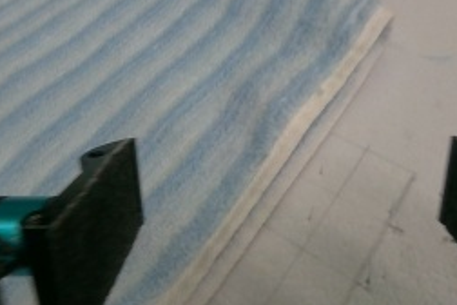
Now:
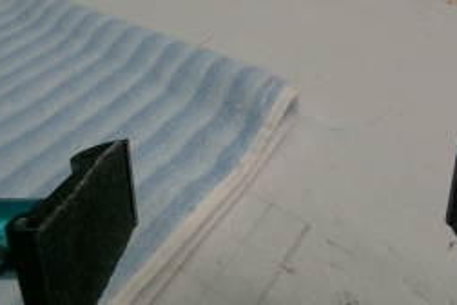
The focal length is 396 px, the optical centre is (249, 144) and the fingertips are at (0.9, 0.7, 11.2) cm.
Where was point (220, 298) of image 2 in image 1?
[316, 262]
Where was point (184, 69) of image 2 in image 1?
out of view
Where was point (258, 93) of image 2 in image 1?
[345, 11]
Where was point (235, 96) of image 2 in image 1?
[313, 14]
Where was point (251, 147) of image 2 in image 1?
[335, 72]
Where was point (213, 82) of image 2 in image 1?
[284, 0]
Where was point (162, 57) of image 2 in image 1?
out of view
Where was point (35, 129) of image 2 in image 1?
[79, 66]
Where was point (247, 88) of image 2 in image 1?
[330, 5]
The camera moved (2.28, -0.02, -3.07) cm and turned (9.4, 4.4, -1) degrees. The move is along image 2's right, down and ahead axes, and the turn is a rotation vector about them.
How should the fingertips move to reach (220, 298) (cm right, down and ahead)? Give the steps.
Same point in image 1: (316, 262)
Lens distortion: small
Corrected for the turn = (316, 262) rotated by (-9.4, -4.4, 1) degrees = (286, 336)
Shift in x = 286 - 220 = 66 px
Pixels from centre = 286 - 249 = 37 px
Depth = (focal length * move right - pixels from centre * move ahead) / shift = (396 * 2.28 - 37 * (-3.07)) / 66 = (902.88 - (-113.59)) / 66 = 1016.47 / 66 = 15.4 cm
Right of the camera = (x - centre x) * depth / focal length = (220 - 249) * 15.4 / 396 = -1.1 cm
Down from the camera = (y - centre y) * depth / focal length = (298 - 144) * 15.4 / 396 = 6.0 cm
Offset = (right, down, depth) - fingertips = (-1.1, 6.0, 15.4) - (0.9, 0.7, 11.2) = (-2.0, 5.3, 4.2) cm
Between the fingers? no
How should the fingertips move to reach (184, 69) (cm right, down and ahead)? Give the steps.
Same point in image 1: out of view, so can't triangulate
Depth by eye ≈ 24.2 cm
Right of the camera = (x - centre x) * depth / focal length = (184 - 249) * 24.2 / 396 = -4.0 cm
Down from the camera = (y - centre y) * depth / focal length = (69 - 144) * 24.2 / 396 = -4.6 cm
Offset = (right, down, depth) - fingertips = (-4.0, -4.6, 24.2) - (0.9, 0.7, 11.2) = (-4.9, -5.3, 13.0) cm
Between the fingers? no
